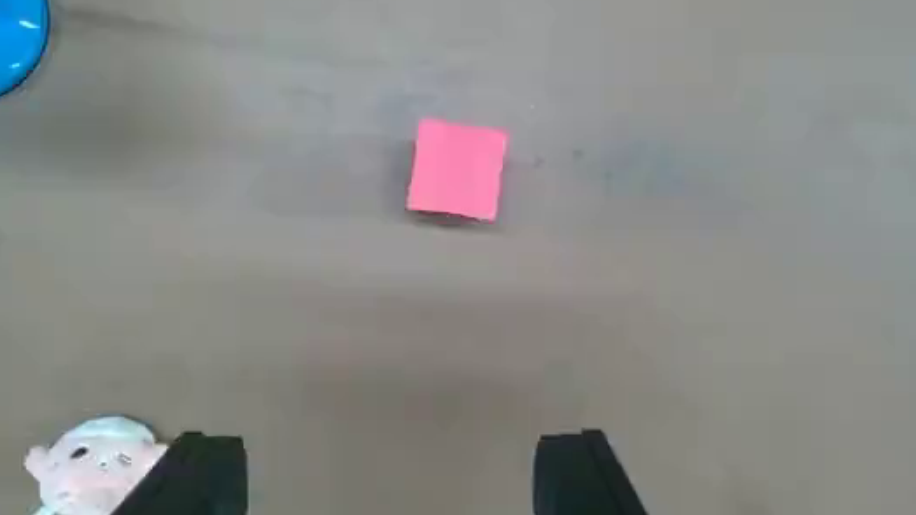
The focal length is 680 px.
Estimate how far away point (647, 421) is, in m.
0.603
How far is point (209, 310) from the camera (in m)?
0.574
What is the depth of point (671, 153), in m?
0.585
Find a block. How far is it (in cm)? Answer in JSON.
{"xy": [458, 170], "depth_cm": 45.4}
